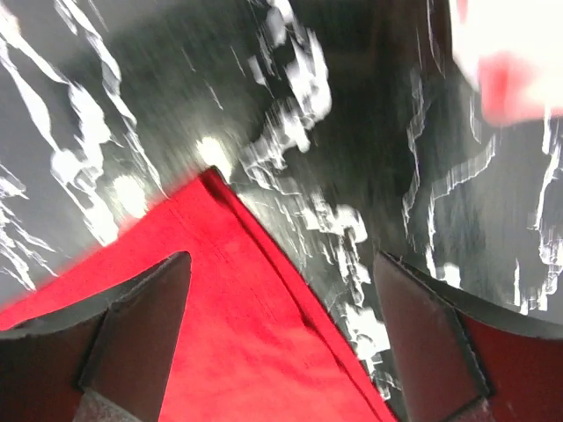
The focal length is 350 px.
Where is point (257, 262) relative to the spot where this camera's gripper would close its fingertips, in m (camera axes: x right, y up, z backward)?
(-0.014, -0.007, -0.046)

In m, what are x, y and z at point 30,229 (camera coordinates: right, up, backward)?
(-0.152, -0.009, -0.204)

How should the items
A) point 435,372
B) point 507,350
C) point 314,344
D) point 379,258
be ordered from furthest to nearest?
1. point 314,344
2. point 379,258
3. point 435,372
4. point 507,350

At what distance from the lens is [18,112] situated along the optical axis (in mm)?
168

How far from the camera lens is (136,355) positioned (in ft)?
0.31

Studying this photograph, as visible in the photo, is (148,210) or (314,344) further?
(314,344)

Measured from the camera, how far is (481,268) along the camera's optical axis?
179 mm

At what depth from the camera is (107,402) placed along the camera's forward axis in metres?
0.08

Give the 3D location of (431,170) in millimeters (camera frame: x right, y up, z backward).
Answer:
(67, 20, -157)

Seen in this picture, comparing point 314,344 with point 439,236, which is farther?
point 314,344

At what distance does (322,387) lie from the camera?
0.24 m

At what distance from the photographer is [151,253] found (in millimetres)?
201

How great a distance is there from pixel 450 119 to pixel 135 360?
14.7cm

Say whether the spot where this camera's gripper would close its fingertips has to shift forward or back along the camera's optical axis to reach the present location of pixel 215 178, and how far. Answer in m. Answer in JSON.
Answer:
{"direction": "forward", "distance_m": 0.024}

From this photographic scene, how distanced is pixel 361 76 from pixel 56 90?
0.14m

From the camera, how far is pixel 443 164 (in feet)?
0.51

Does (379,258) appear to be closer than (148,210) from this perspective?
Yes

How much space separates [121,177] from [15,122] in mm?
57

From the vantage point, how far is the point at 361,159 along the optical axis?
15.9 centimetres

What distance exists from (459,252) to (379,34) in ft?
0.37

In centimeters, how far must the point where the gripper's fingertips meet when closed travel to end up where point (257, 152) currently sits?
5.2

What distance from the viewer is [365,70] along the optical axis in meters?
0.14

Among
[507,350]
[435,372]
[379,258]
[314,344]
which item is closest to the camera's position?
[507,350]

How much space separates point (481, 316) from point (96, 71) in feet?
0.57

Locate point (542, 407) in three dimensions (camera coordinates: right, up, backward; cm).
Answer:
(4.3, -3.2, -5.7)

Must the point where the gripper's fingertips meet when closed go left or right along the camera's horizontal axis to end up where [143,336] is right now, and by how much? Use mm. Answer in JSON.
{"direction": "left", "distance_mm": 39}
